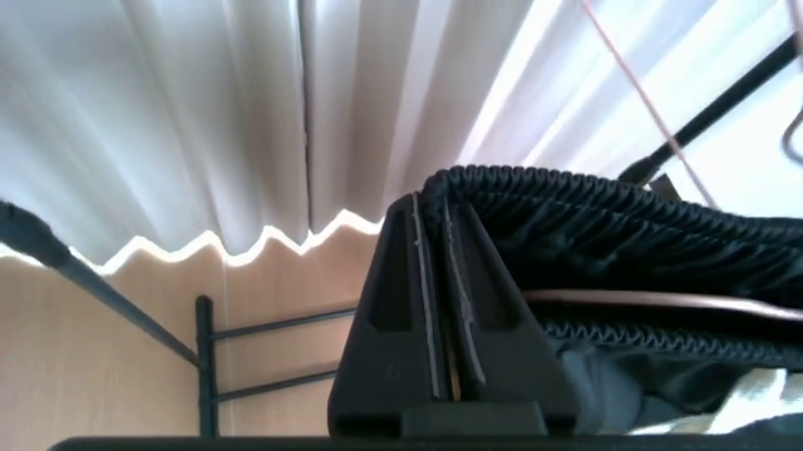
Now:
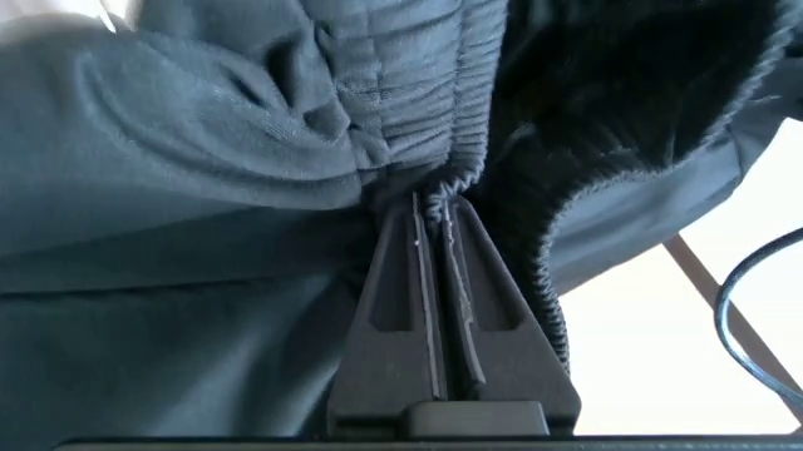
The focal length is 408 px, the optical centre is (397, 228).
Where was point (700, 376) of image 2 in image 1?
out of view
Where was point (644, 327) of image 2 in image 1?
out of view
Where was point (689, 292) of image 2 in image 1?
out of view
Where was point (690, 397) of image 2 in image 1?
out of view
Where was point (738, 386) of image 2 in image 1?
out of view
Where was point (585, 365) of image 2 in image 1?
out of view
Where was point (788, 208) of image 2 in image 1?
out of view
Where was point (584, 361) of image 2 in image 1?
out of view
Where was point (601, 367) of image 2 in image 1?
out of view
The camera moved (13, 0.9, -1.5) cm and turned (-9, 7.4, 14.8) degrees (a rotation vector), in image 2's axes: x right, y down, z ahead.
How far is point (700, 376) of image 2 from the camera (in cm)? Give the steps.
Same point in image 1: out of view, so can't triangulate
Estimated depth ≈ 133.4 cm
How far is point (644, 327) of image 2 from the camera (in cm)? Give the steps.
Same point in image 1: out of view, so can't triangulate
Estimated depth ≈ 138.4 cm
